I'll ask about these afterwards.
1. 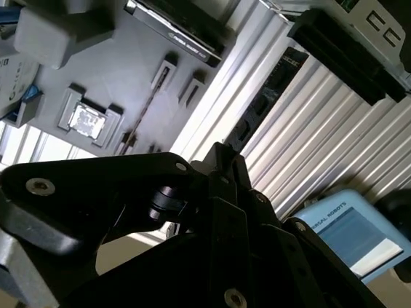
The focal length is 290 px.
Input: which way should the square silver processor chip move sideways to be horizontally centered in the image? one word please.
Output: right
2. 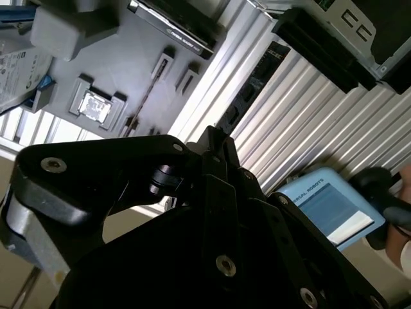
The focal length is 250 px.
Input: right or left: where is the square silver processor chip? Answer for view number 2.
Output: left
